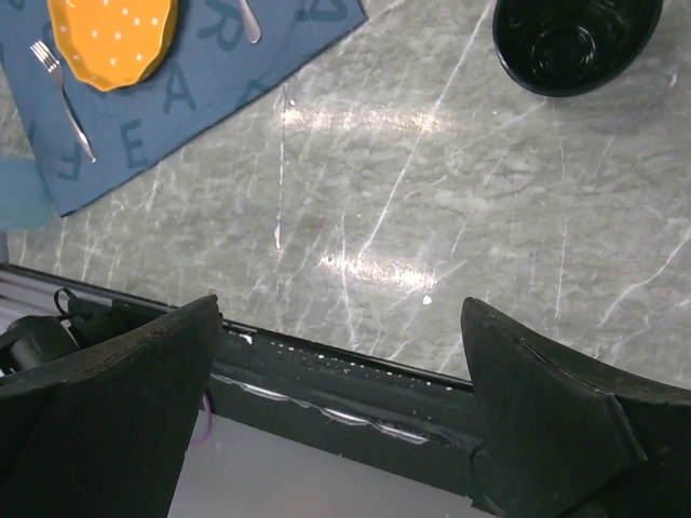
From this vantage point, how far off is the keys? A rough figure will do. I can't tell, because I don't see any keys.
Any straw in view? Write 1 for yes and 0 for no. 0
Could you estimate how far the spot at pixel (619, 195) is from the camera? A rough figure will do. around 342mm
